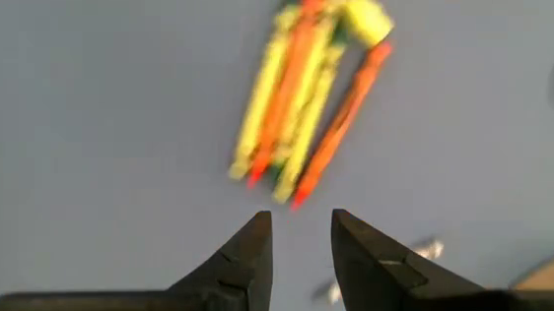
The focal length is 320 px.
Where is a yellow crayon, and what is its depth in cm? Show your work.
Pixel: (311, 113)
Endpoints: (280, 201), (341, 33)
Size in pixels = √((341 − 280)² + (201 − 33)²) = 179 px
Actual size ≈ 8.9 cm
Depth = focal length × actual size ÷ size in pixels = 320 × 8.9 ÷ 179 = 15.9 cm
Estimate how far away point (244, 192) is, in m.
0.171
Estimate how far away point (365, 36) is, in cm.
15.2
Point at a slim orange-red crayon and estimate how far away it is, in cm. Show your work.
Pixel: (380, 53)
Endpoints: (295, 209), (384, 42)
Size in pixels = √((384 − 295)² + (209 − 42)²) = 189 px
Actual size ≈ 9.6 cm
Depth = focal length × actual size ÷ size in pixels = 320 × 9.6 ÷ 189 = 16.3 cm
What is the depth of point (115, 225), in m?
0.160
